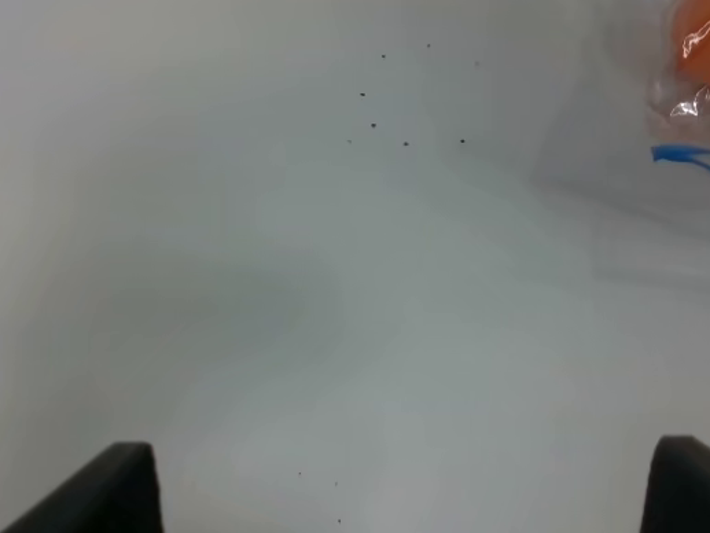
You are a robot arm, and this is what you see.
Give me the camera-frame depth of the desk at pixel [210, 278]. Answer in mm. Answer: The depth is 427 mm.
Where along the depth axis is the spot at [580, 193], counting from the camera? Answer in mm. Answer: Around 455 mm.
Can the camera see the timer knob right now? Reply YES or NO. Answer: NO
